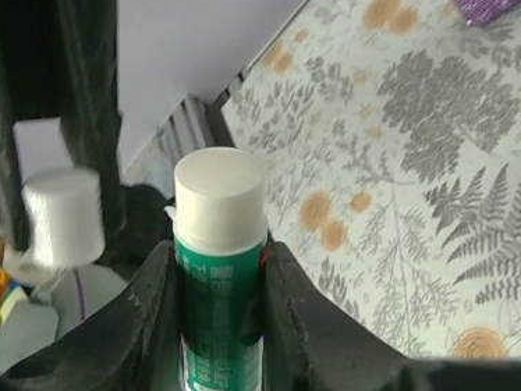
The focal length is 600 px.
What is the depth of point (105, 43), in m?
0.18
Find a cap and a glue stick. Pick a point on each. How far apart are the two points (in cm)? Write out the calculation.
Cap: pixel (218, 171), depth: about 11.7 cm
Glue stick: pixel (222, 227), depth: about 11.5 cm
Offset in the image plane: about 1.1 cm
Depth offset = 11.7 - 11.5 = 0.2 cm
Total distance = sqrt(offset in the image plane^2 + depth offset^2) = sqrt(1.1^2 + 0.2^2) = 1.1 cm
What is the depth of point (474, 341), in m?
0.40
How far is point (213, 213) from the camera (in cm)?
11.4
